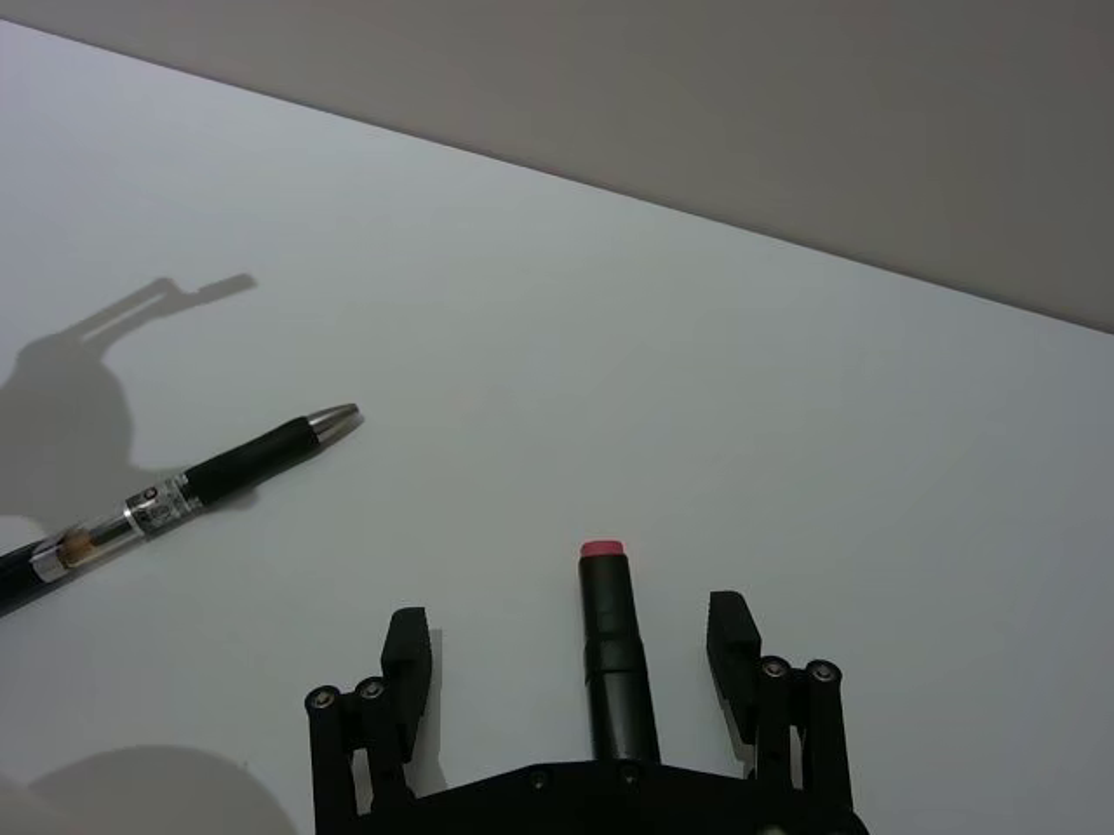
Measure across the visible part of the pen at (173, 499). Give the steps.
Real size ~ 1.3 cm
Edge pixels: (164, 480), (183, 519)
Apparent size = sqrt((183 - 164)**2 + (519 - 480)**2) = 43 px
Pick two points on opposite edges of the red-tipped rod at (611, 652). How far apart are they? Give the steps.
Real size ~ 1.5 cm
Edge pixels: (585, 655), (643, 649)
Apparent size = sqrt((643 - 585)**2 + (655 - 649)**2) = 58 px
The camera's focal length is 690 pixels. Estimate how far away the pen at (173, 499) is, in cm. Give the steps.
Depth = focal length * real size / apparent size = 690 * 1.3 / 43 = 20.9 cm
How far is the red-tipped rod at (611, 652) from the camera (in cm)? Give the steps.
Depth = focal length * real size / apparent size = 690 * 1.5 / 58 = 17.8 cm
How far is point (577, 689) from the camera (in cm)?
18.4
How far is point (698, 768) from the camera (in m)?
0.172
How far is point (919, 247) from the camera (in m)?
0.281
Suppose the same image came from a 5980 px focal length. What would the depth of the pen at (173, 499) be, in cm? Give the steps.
Depth = focal length * real size / apparent size = 5980 * 1.3 / 43 = 180.8 cm
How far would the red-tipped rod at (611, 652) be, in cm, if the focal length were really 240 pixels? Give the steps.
Depth = focal length * real size / apparent size = 240 * 1.5 / 58 = 6.2 cm
